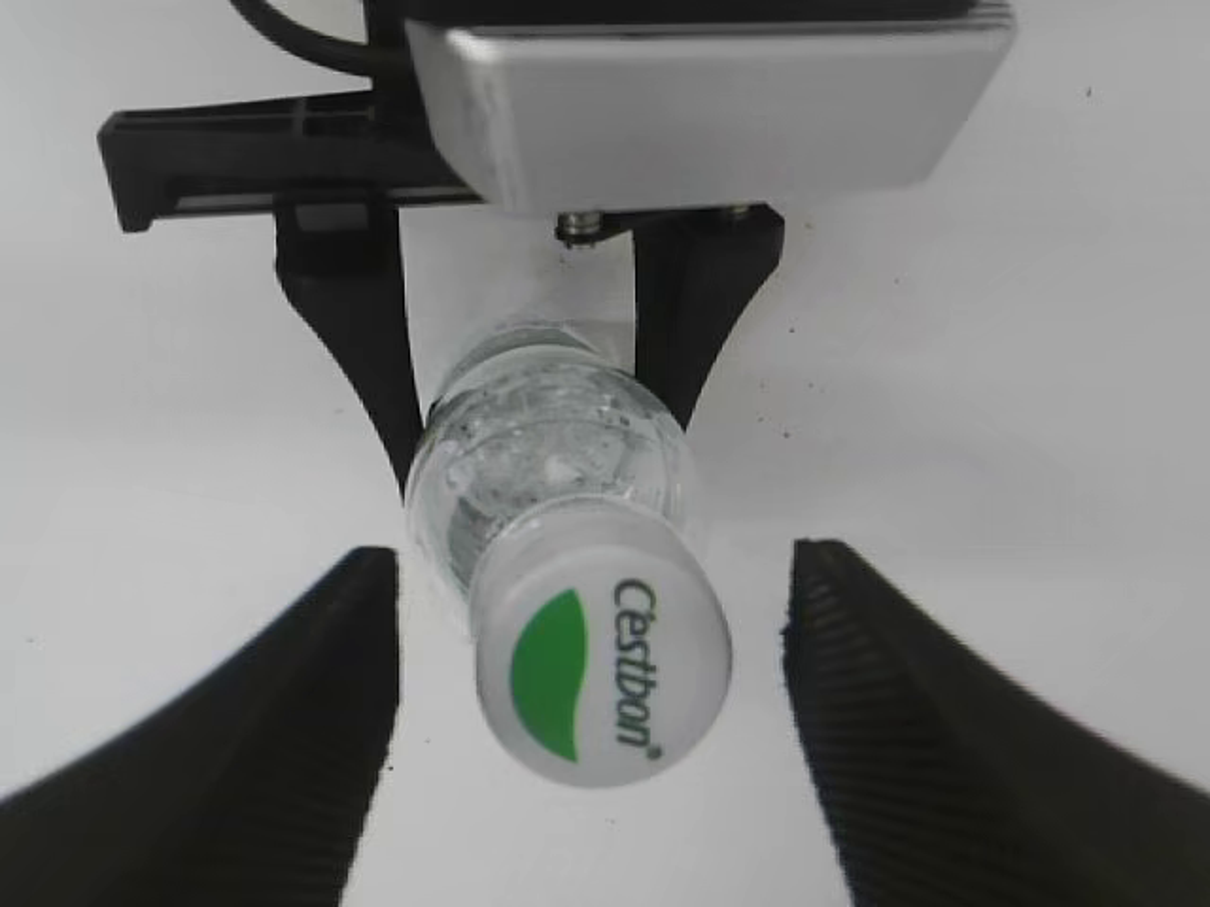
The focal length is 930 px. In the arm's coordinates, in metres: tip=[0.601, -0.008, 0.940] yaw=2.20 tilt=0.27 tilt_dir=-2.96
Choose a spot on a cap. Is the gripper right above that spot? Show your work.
Cap: at (602, 654)
Spot straight below the gripper: (600, 613)
Offset right in the picture ≈ -0.001 m
Offset up in the picture ≈ 0.001 m
Picture right, in the arm's axes = (cos(yaw), sin(yaw)) = (cos(2.20), sin(2.20)) = (-0.589, 0.808)
Picture up, in the arm's axes = (-sin(yaw), cos(yaw)) = (-0.808, -0.589)
Move = offset right × picture right + offset up × picture up = -0.001 × (-0.589, 0.808) + 0.001 × (-0.808, -0.589) = (0.000, -0.001) m
New position = tip + move = (0.601, -0.008) + (0.000, -0.001) = (0.601, -0.009) m
Length of the move = √(0.000² + (-0.001)²) = 0.001 m
Lined up (within 0.02 m)? 0.001 < 0.02, so yes
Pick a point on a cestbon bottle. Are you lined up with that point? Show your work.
Cestbon bottle: at (551, 456)
Spot straight below the gripper: (600, 613)
Offset right in the picture ≈ -0.003 m
Offset up in the picture ≈ 0.013 m
Picture right, in the arm's axes = (cos(yaw), sin(yaw)) = (cos(2.20), sin(2.20)) = (-0.589, 0.808)
Picture up, in the arm's axes = (-sin(yaw), cos(yaw)) = (-0.808, -0.589)
Move = offset right × picture right + offset up × picture up = -0.003 × (-0.589, 0.808) + 0.013 × (-0.808, -0.589) = (-0.009, -0.010) m
New position = tip + move = (0.601, -0.008) + (-0.009, -0.010) = (0.592, -0.018) m
Length of the move = √((-0.009)² + (-0.010)²) = 0.013 m
Lined up (within 0.02 m)? 0.013 < 0.02, so yes
